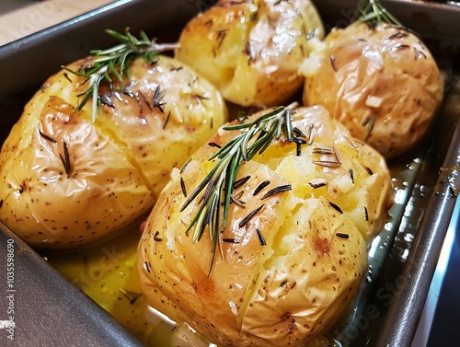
### Can you estimate how long the rosemary sprig located at (230, 170) is? Roughly is fine. Say it as you would aloud.
Six centimetres.

### What's the depth to the rosemary sprig located at (230, 170)? Roughly is fine. Say it as you would aloud.
Twenty-five centimetres.

### What's the roasted potato with rosemary located at (265, 230)'s width? Roughly is fine. Say it as you would aloud.
Eight centimetres.

### Depth of the roasted potato with rosemary located at (265, 230) from the viewer? Roughly is fine. Say it as you would aloud.
Twenty-five centimetres.

